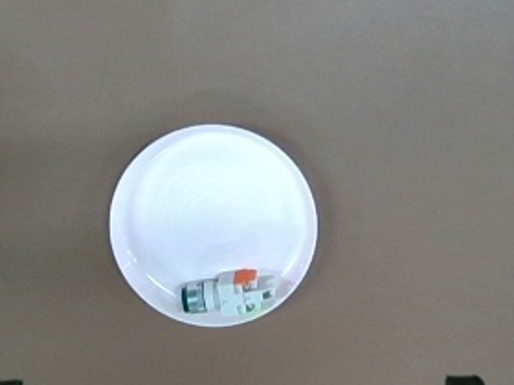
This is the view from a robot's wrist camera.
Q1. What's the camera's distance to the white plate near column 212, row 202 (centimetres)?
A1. Roughly 63.9 centimetres.

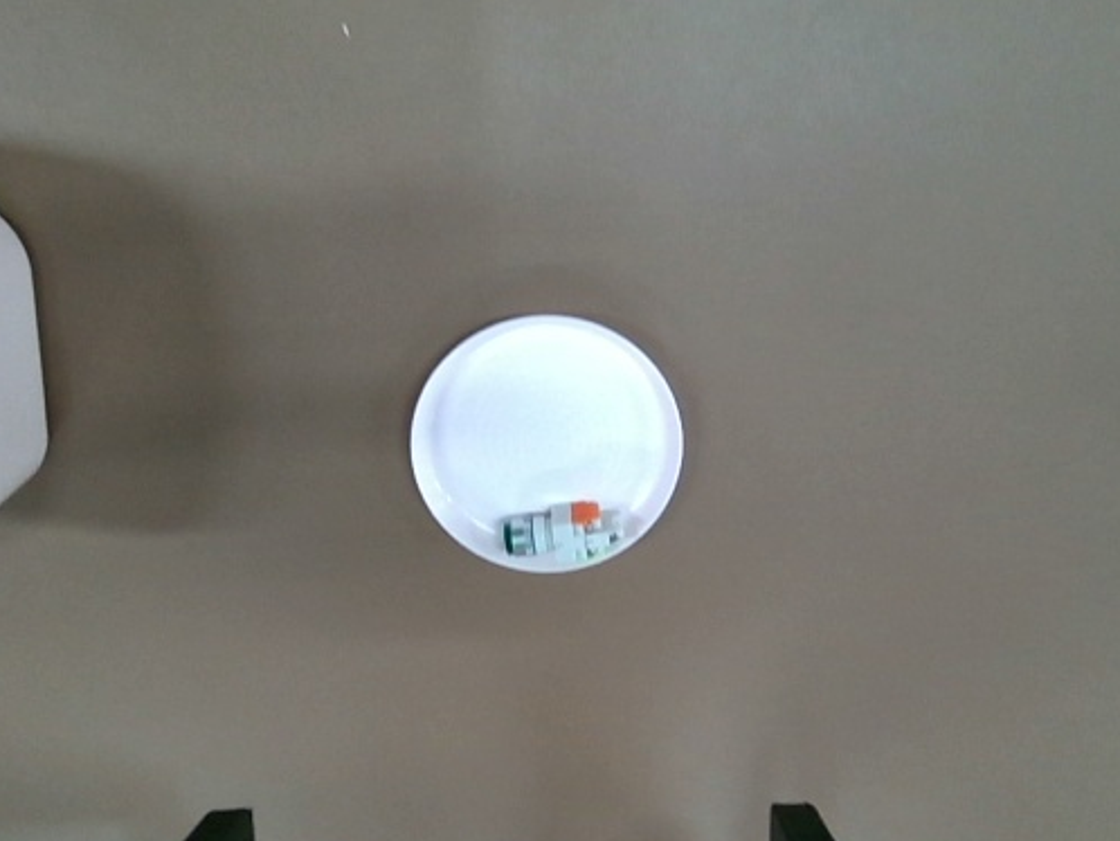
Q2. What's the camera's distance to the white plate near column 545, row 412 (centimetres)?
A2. Roughly 59.3 centimetres.

